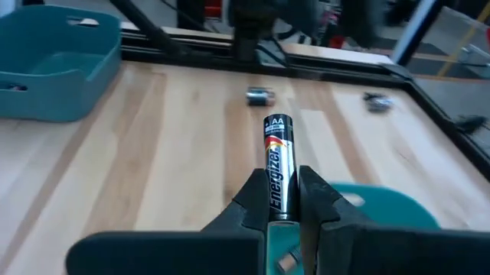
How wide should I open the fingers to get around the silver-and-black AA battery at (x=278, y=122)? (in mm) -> 12 mm.
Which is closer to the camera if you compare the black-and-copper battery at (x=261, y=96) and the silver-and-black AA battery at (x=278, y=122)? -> The silver-and-black AA battery.
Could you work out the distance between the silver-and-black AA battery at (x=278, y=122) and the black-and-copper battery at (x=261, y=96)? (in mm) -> 309 mm.
